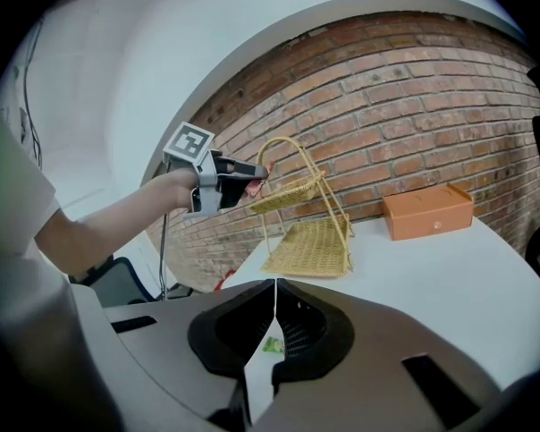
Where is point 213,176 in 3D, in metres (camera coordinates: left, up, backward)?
(0.091, 0.062, -0.203)

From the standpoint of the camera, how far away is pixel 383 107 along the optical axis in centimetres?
25.9

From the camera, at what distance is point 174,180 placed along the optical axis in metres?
0.198

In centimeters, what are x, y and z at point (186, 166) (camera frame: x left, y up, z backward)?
(14.4, 8.4, -20.5)

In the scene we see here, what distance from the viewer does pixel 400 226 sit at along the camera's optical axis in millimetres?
256

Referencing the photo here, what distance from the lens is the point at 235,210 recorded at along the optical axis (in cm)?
67.6

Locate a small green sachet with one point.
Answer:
(272, 346)

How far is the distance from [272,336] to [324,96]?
2.108 feet

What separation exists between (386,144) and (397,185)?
5.42 inches

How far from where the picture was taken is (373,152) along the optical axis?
333 millimetres

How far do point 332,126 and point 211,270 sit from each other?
4.256 ft

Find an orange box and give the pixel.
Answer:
[428, 210]

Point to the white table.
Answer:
(447,291)

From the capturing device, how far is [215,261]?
3.295ft

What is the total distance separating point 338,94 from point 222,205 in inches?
18.50

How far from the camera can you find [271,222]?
60.9 centimetres

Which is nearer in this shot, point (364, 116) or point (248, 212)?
point (364, 116)

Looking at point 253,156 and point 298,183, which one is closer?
point 298,183

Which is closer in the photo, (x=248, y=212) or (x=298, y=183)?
(x=298, y=183)

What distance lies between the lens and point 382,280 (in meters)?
0.211
